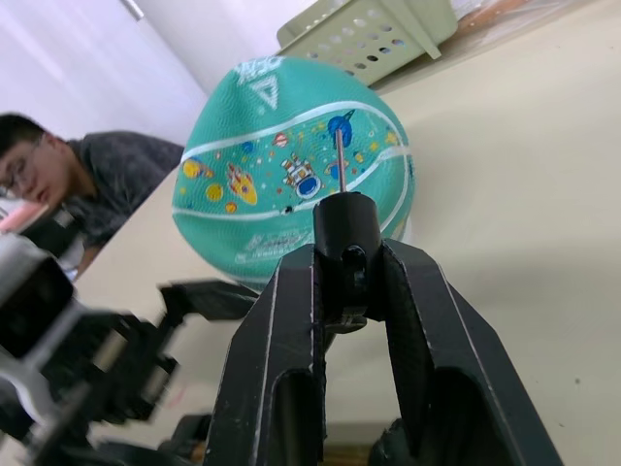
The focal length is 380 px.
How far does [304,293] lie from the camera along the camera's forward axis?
0.07 meters

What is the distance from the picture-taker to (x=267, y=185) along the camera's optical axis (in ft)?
0.87

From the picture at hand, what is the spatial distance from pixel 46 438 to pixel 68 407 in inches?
0.57

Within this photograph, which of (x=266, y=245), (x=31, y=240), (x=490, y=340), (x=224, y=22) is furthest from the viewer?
(x=224, y=22)

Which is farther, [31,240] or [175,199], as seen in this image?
[175,199]

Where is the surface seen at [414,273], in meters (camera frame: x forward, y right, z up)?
(0.076, 0.021, -0.009)

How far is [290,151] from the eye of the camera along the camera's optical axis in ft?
0.85

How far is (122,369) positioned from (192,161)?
0.14 m

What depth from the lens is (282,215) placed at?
0.25 m

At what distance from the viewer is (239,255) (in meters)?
0.25

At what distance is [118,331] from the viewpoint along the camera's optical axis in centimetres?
19.8

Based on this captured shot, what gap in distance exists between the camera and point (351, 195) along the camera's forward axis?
9.7 cm

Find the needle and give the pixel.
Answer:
(340, 159)

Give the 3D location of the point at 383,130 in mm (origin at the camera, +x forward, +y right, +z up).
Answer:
(219, 43, 57)

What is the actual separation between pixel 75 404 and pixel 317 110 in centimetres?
19.8

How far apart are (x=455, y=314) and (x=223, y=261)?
199mm

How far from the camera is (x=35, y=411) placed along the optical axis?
182 millimetres

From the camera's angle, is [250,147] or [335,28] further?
[335,28]
